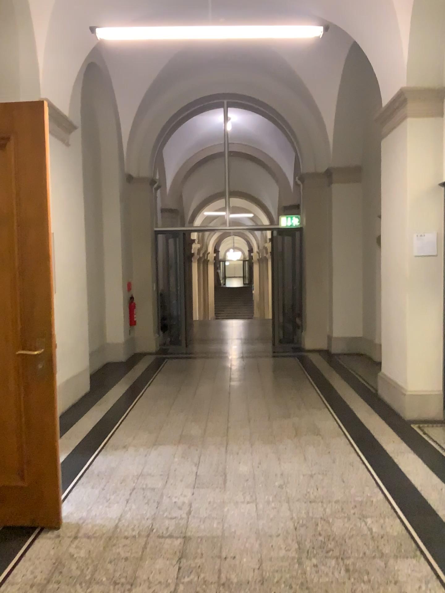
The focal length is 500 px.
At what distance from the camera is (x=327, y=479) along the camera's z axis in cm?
336

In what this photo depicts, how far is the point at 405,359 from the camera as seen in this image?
15.3ft

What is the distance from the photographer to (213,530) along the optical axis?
273cm

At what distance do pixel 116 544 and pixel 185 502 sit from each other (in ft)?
1.85

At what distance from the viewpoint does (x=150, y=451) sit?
154 inches

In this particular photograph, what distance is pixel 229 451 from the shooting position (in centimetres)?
391

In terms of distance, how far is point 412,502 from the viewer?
301cm

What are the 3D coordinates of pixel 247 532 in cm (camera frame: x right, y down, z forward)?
(13, 130, 270)

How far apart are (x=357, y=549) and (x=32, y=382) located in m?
1.93

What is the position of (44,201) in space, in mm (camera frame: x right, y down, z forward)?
(-967, -503, 2672)

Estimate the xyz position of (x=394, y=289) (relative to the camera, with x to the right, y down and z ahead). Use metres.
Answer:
(1.64, -0.05, 4.75)

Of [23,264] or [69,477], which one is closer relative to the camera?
[23,264]

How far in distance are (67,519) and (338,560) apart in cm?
154

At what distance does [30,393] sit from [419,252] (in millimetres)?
3572

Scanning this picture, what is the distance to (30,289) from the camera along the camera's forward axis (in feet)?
8.89

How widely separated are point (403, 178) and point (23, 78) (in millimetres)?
3586

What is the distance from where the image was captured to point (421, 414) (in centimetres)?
463

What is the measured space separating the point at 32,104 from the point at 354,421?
3.63m

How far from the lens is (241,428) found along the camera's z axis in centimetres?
445
